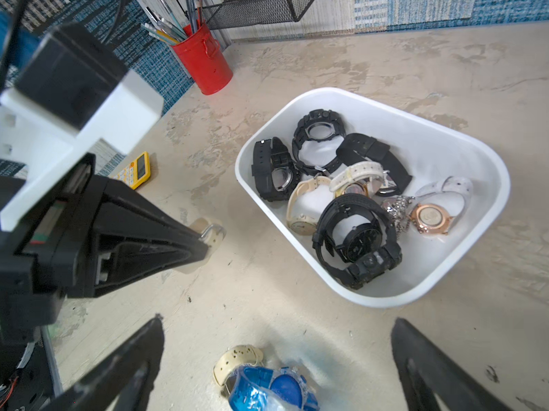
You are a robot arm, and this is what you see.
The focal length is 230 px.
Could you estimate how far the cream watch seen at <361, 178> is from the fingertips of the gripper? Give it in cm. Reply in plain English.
Distance from the claw tips to the cream watch seen at <361, 178> is estimated at 18.2 cm.
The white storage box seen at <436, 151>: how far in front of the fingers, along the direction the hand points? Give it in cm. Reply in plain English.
Looking down the gripper's axis, the fingertips are behind the white storage box seen at <436, 151> by 15.9 cm.
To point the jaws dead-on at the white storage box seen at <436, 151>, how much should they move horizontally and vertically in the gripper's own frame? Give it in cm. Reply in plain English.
Pointing the fingers straight at the white storage box seen at <436, 151> calls for a shift of 15.1 cm right and 3.0 cm up.
